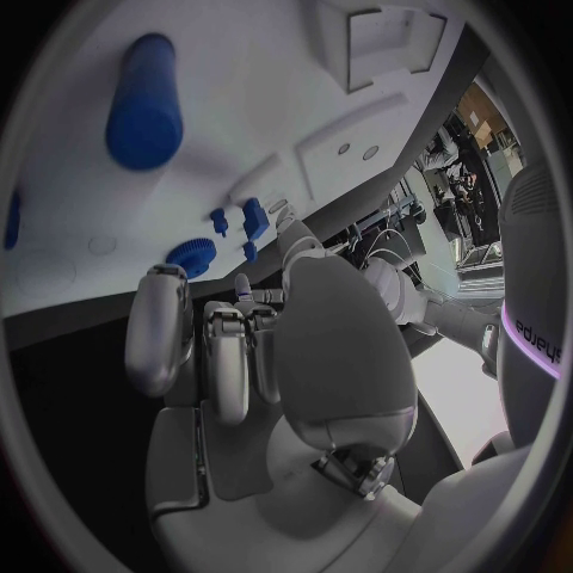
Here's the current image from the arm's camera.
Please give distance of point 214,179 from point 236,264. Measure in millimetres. It's about 217 mm.
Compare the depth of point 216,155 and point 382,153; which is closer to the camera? That's point 216,155.
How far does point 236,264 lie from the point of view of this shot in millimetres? About 311 mm from the camera.
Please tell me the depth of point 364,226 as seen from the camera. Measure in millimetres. Around 1201 mm.
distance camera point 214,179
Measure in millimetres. I'd estimate 100 mm.
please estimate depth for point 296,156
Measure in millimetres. Looks like 120 mm.
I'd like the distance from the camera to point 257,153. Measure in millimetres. 99 mm.
